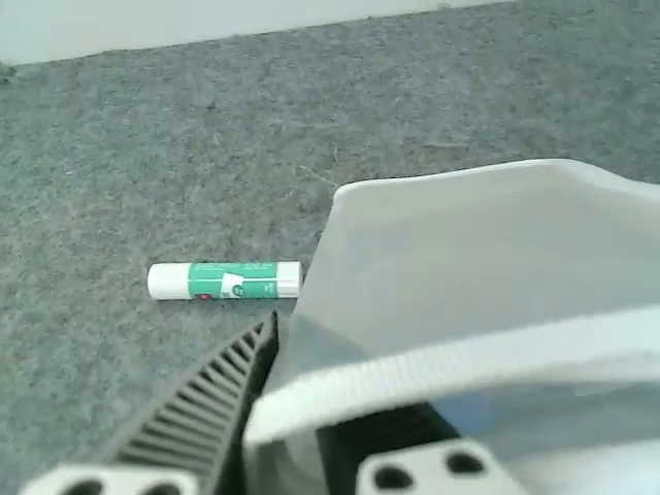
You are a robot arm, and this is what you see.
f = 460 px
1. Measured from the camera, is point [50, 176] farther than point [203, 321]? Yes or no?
Yes.
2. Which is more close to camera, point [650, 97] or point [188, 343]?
point [188, 343]
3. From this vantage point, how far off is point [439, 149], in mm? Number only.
272
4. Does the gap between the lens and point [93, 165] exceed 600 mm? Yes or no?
No.
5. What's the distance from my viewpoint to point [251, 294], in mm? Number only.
230
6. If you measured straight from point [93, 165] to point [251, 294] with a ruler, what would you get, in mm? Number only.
144
